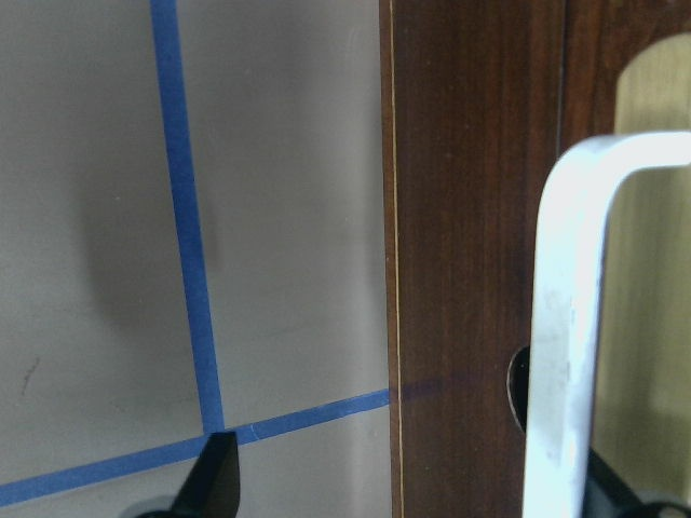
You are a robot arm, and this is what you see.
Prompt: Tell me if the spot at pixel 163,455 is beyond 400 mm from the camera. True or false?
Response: false

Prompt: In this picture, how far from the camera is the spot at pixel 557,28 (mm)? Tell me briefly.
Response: Depth: 145 mm.

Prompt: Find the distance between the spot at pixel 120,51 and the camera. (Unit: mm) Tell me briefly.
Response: Looks like 199 mm.

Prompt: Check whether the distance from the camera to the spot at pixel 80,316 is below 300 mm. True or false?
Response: true

